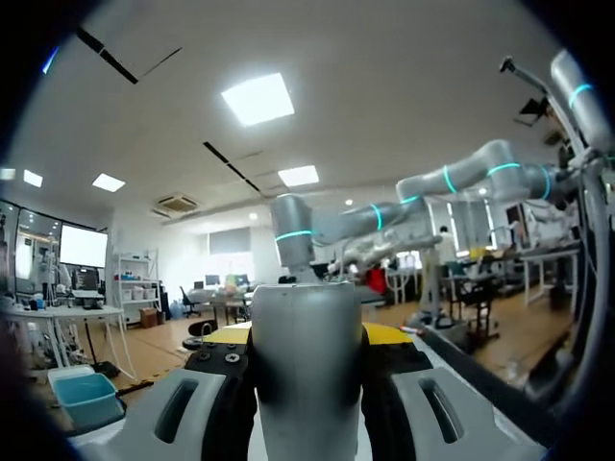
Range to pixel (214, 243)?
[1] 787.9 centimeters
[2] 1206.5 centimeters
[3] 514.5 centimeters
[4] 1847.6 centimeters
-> 3
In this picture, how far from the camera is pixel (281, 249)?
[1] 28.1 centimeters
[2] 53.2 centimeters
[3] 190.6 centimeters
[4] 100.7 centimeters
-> 2
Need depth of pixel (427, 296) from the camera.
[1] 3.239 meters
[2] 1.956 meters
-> 2
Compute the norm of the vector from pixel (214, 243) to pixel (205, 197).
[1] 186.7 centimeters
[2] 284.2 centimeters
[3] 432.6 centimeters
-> 1
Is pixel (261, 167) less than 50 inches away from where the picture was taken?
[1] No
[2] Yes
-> 1
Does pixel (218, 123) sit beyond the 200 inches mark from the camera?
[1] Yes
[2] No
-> 2
